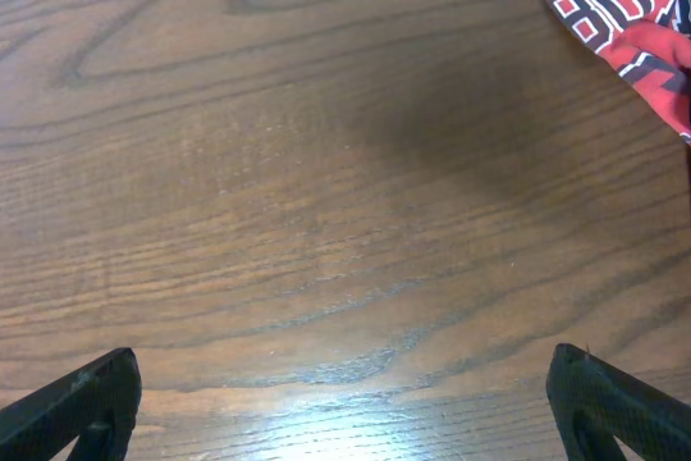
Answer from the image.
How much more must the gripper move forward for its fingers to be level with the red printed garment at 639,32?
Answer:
147 mm
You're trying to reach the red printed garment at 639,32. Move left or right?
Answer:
right
